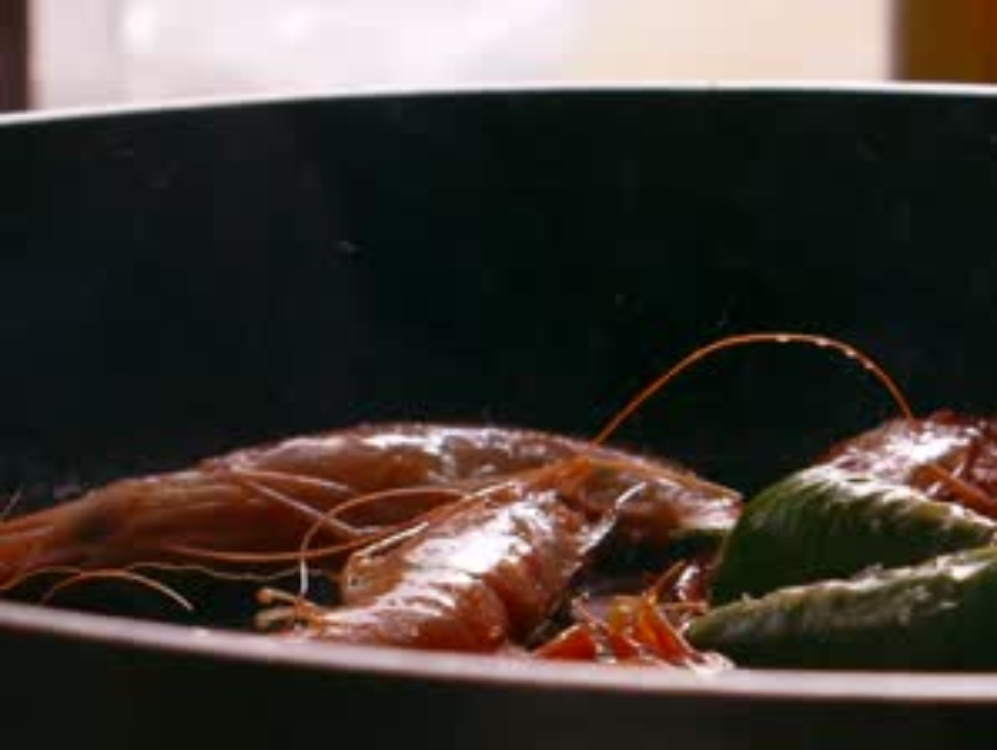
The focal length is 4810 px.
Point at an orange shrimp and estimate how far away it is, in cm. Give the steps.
Pixel: (513, 554)
Opposite edges: (292, 634), (727, 490)
Size in pixels = sqrt((727 - 292)**2 + (634 - 490)**2) = 458 px
Physical size ~ 6.8 cm
Depth = focal length * physical size / size in pixels = 4810 * 6.8 / 458 = 71.4 cm
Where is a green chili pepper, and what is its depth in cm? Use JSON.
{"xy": [985, 617], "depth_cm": 59.0}
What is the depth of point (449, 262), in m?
0.768
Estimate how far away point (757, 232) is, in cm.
77.4
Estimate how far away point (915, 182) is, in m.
0.777
